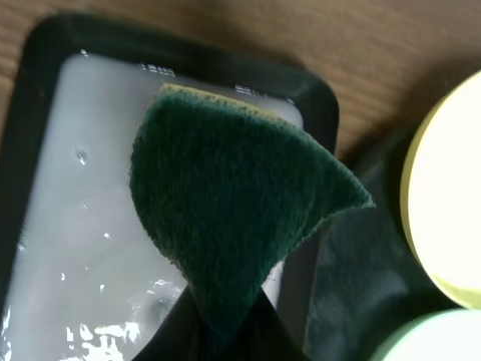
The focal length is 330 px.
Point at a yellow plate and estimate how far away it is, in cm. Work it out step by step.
Location: (471, 181)
Edge pixels: (470, 77), (470, 307)
Size in the image = 307 − 77 = 230 px
True size ≈ 16.9 cm
Depth = focal length × true size / size in the image = 330 × 16.9 / 230 = 24.2 cm
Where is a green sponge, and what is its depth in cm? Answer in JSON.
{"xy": [238, 185], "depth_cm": 6.5}
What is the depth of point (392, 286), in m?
0.247
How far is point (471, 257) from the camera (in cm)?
25.7
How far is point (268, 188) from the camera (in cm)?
6.5
